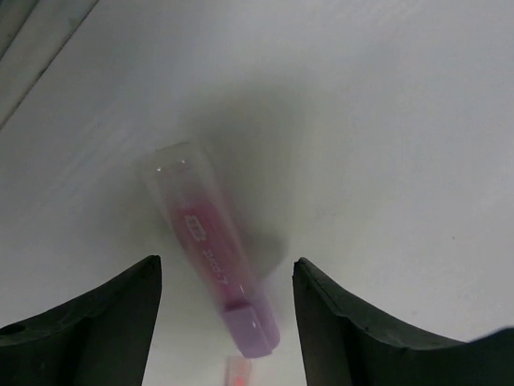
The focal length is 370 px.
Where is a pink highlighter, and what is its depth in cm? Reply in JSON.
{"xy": [180, 179], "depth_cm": 13.4}
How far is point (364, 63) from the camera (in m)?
0.112
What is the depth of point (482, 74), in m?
0.115
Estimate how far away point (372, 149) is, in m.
0.130
